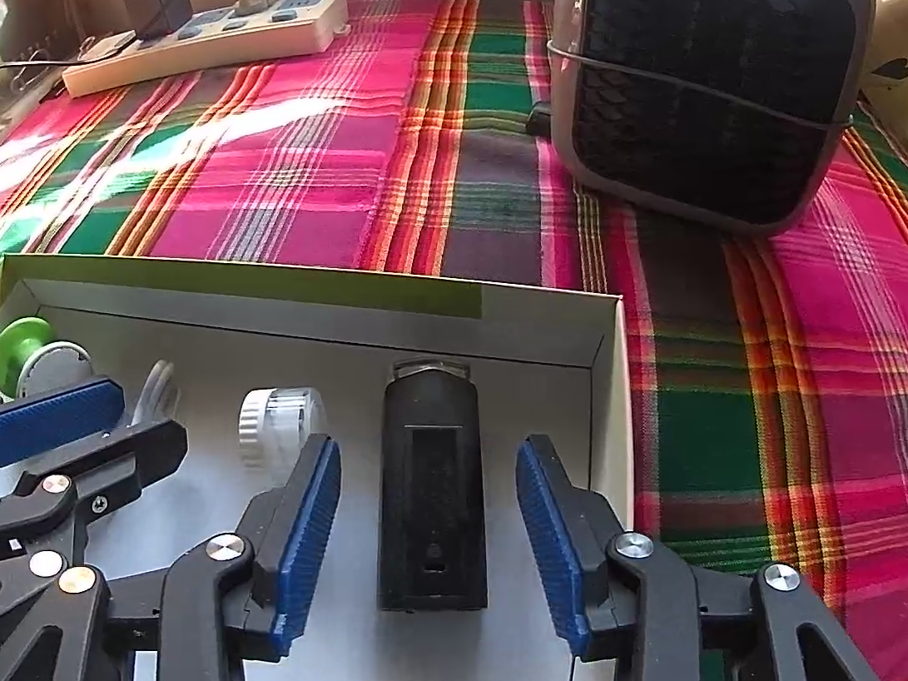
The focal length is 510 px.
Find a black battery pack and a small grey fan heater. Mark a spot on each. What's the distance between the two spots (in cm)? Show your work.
Black battery pack: at (434, 534), depth ≈ 11.0 cm
Small grey fan heater: at (711, 19), depth ≈ 12.3 cm
Gap across the image ≈ 16.9 cm
Depth gap = 12.3 - 11.0 = 1.3 cm
Distance = √(gap across the image² + depth gap²) = √(16.9² + 1.3²) = 16.9 cm
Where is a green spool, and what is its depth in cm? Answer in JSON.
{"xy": [22, 338], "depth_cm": 14.5}
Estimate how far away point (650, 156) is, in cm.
16.9
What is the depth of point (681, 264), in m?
0.179
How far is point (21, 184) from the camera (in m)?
0.267
